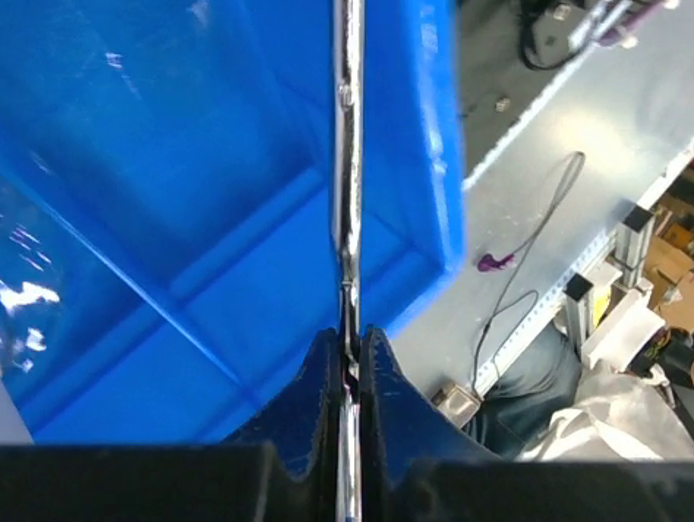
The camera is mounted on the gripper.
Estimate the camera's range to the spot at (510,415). 34.3 inches.
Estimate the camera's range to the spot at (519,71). 12.4 inches.
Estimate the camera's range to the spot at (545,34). 11.8 inches.
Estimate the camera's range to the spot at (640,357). 36.2 inches.
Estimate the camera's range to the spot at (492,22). 10.9 inches.
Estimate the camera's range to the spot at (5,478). 1.3 inches.
